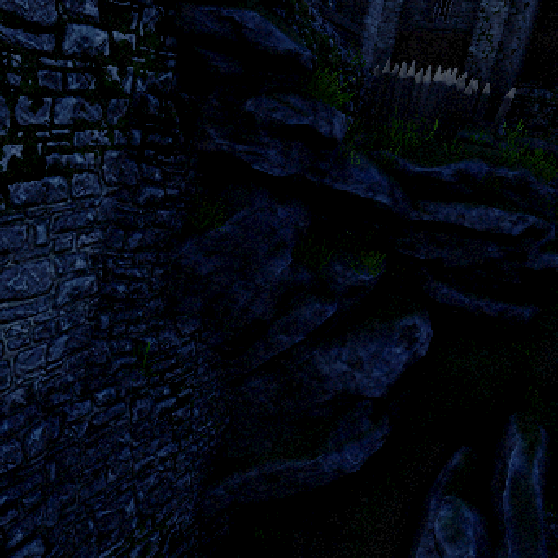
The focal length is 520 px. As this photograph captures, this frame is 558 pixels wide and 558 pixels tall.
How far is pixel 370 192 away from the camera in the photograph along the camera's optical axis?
11884mm

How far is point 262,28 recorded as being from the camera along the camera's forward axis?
8.47m

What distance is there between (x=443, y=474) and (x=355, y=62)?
10182mm

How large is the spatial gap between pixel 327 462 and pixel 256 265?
4908 mm

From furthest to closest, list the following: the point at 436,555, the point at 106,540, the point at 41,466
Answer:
the point at 436,555, the point at 106,540, the point at 41,466

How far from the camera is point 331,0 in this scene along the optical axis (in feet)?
42.5

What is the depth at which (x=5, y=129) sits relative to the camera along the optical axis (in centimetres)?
625

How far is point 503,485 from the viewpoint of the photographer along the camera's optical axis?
1123cm

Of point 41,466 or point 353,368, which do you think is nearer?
point 41,466

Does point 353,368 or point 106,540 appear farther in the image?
point 353,368

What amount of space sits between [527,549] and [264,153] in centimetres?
923

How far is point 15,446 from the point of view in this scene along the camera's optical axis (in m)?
7.42

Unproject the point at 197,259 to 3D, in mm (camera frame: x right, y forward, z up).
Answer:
(-1582, 9897, 377)

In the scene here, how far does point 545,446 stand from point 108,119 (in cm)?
1238

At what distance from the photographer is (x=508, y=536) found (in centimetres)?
1067

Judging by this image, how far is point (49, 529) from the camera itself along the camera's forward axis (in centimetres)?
836

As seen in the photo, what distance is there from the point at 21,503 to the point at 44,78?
613 centimetres

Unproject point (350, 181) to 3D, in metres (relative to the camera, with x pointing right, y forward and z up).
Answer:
(1.56, 11.63, 2.17)

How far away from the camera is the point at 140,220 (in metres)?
8.60

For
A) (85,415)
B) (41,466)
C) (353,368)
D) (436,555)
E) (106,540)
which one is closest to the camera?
(41,466)

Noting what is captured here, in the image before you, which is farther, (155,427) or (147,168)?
(155,427)

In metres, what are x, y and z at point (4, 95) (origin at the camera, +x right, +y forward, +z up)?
(-3.32, 6.10, 2.21)

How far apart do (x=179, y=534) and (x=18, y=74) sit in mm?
9838
